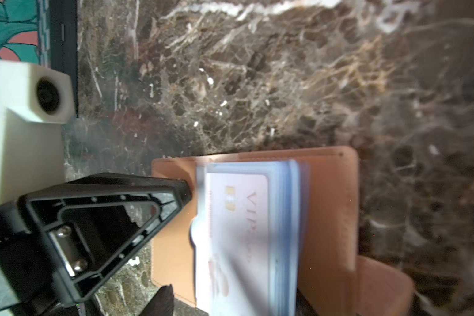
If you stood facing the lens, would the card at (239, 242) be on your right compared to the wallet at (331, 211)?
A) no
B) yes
B
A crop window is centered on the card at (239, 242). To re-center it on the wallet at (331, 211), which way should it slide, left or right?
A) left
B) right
B
